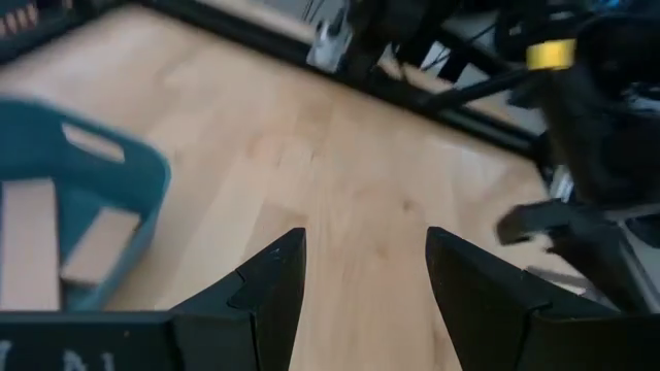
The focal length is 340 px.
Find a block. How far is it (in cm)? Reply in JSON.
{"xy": [90, 263], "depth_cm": 23.8}
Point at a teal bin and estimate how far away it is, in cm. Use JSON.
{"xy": [99, 180], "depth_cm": 27.2}
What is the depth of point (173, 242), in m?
0.286
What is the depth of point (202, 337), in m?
0.041
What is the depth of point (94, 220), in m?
0.273
